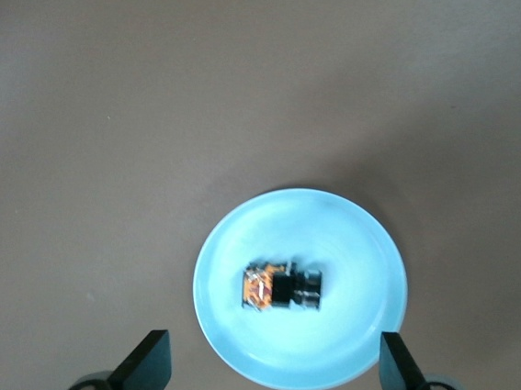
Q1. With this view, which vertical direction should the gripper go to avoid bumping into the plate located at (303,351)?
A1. up

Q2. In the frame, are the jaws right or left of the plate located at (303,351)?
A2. left

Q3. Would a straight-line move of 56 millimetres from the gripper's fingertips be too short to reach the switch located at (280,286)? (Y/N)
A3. Y.

